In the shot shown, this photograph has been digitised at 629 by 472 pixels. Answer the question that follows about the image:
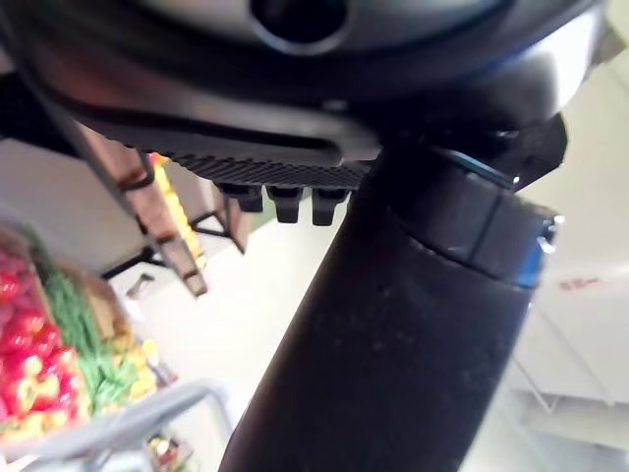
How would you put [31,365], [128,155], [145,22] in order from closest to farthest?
[145,22]
[128,155]
[31,365]

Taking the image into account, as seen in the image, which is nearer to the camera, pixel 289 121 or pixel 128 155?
pixel 289 121

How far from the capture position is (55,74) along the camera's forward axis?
0.041 m

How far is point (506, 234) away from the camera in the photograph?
0.162 feet

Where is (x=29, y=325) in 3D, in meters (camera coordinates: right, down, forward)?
(-0.757, 0.185, 0.739)

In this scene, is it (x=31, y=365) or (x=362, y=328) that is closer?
(x=362, y=328)

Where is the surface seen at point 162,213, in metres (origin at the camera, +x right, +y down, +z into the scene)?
(-0.389, -0.093, 0.695)

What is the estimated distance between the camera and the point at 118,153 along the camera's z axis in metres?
0.469

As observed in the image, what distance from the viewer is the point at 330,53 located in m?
0.039

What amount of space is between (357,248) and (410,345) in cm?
2.0

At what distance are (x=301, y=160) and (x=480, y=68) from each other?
1.39 inches

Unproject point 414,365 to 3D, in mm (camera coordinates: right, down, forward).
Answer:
(15, 20, 52)

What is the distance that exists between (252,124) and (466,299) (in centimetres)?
4.8

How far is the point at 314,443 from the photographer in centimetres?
5.8

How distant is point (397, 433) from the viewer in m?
0.052

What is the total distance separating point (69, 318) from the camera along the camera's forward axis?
96.6 cm

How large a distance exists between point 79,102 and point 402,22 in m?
0.049

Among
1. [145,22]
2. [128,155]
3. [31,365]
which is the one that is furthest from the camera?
[31,365]

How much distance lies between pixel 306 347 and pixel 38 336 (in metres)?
1.045

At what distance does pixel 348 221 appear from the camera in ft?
0.199

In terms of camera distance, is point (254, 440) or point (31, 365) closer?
point (254, 440)

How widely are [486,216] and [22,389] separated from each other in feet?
3.004

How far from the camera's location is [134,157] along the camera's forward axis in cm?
49.0
